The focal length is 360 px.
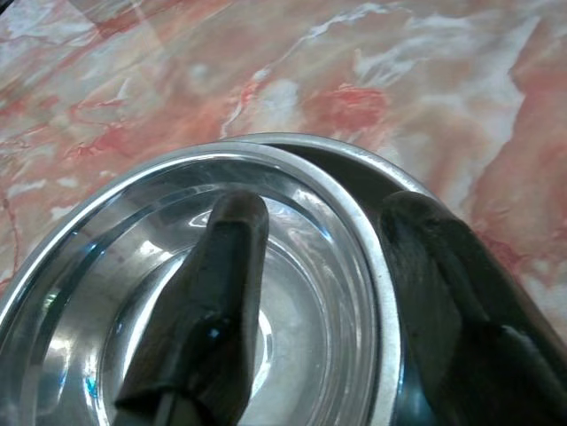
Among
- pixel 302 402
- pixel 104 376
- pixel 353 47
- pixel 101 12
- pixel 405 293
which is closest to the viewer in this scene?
pixel 405 293

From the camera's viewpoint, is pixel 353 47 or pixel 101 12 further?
pixel 101 12

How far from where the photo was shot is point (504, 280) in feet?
0.198

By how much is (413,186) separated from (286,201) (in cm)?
4.7

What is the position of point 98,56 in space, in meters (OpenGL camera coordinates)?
(-0.190, 0.160, -0.371)

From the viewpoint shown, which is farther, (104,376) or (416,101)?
(416,101)

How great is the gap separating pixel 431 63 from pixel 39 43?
0.513 metres

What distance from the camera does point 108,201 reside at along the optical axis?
5.88 inches

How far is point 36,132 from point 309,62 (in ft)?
0.849

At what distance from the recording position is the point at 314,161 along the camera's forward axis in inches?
5.13

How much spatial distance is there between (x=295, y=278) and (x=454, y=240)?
0.078m

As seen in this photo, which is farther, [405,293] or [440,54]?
[440,54]

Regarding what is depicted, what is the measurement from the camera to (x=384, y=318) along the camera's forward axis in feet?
0.273

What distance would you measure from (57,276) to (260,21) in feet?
0.804

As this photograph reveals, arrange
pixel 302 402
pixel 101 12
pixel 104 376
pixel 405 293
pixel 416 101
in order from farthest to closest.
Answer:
pixel 101 12 → pixel 416 101 → pixel 104 376 → pixel 302 402 → pixel 405 293

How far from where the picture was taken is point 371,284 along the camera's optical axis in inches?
3.74

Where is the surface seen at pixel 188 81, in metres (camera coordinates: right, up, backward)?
(-0.071, 0.099, -0.275)

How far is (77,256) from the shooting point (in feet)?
0.483

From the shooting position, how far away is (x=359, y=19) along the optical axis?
0.242 metres

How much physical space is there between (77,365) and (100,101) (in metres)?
0.241

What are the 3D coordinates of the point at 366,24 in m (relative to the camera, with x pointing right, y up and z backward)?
(0.060, 0.124, -0.236)

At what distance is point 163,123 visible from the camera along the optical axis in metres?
0.253

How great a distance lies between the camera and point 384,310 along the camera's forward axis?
0.084 m
